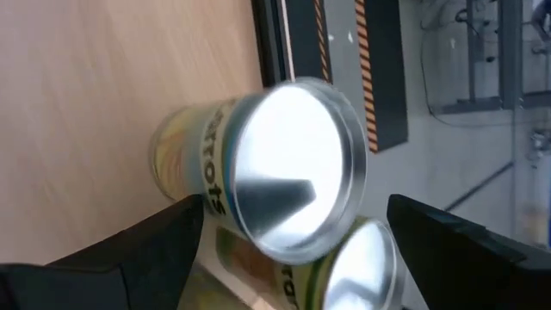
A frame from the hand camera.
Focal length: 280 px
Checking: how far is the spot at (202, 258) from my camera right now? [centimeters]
19.2 centimeters
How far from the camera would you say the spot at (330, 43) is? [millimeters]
1529 millimeters
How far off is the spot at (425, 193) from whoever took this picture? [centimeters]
228.6 centimeters
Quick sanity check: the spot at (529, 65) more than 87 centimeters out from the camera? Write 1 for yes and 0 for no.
1
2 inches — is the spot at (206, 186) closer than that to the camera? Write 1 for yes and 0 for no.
0
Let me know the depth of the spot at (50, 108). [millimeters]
139 millimeters
